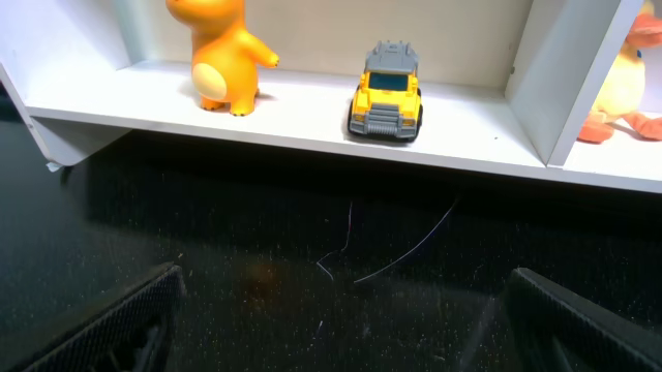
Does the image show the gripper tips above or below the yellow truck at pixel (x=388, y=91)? Below
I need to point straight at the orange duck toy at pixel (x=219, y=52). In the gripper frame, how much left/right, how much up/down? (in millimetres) Left: 112 millimetres; up: 48 millimetres
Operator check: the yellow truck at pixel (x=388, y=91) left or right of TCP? Right
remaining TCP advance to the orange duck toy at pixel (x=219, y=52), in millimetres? 252 millimetres
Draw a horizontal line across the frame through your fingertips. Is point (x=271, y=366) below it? Yes
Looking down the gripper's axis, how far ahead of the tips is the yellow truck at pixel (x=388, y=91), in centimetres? 20.7 centimetres
